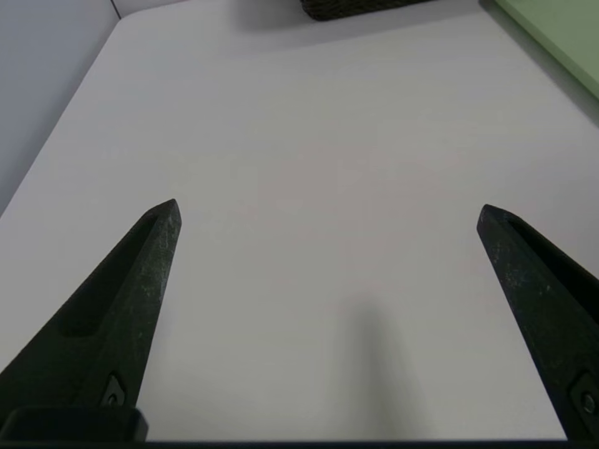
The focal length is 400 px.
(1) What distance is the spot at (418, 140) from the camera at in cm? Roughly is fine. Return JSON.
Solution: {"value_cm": 27}
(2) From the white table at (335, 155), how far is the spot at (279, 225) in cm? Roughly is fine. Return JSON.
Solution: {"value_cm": 7}
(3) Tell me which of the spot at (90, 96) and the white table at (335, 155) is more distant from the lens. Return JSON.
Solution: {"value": "spot at (90, 96)"}
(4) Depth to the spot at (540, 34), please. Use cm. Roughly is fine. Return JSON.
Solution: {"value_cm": 31}
